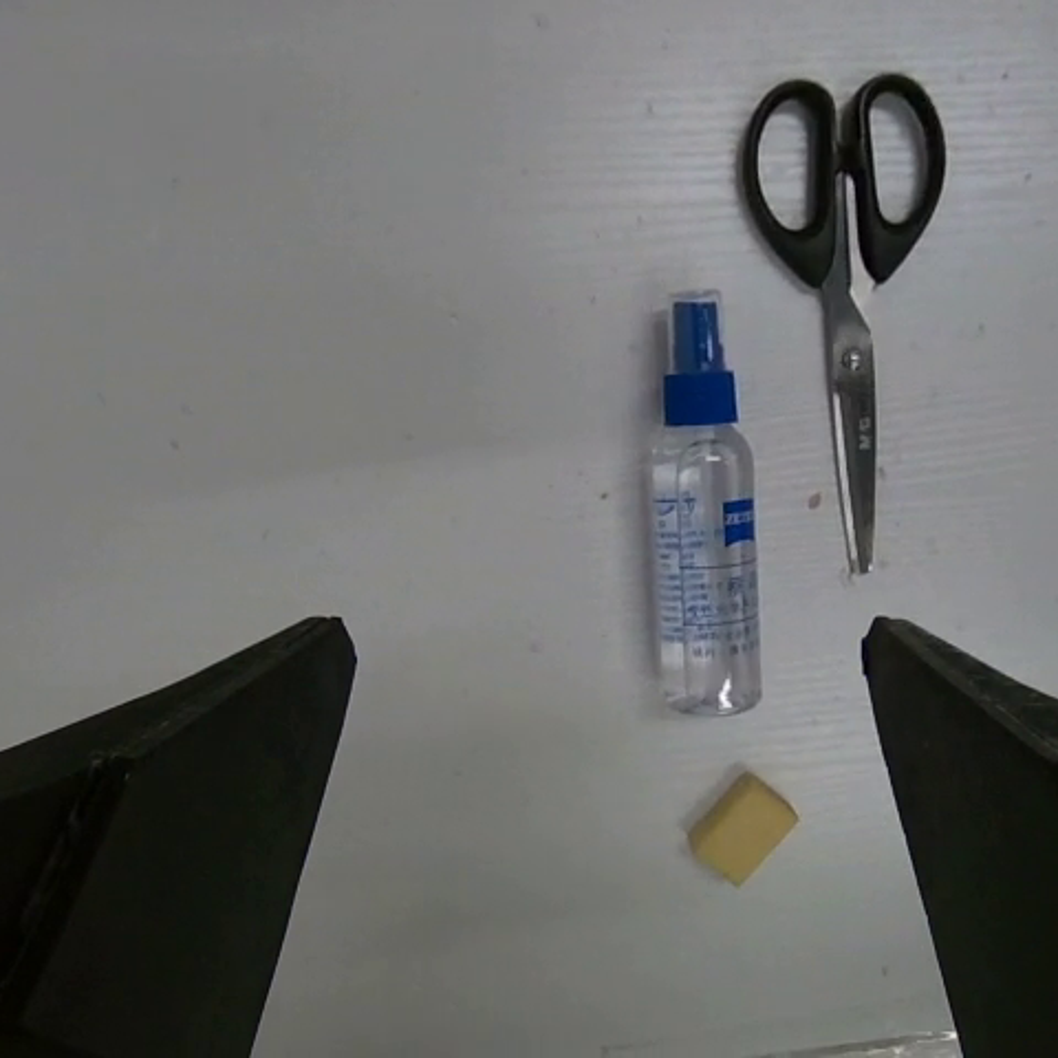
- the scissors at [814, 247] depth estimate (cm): 27.2
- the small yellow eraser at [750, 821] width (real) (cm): 2.4
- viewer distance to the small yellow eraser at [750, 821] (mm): 296
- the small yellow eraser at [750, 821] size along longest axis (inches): 1.4
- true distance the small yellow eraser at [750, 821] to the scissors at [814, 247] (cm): 19.1
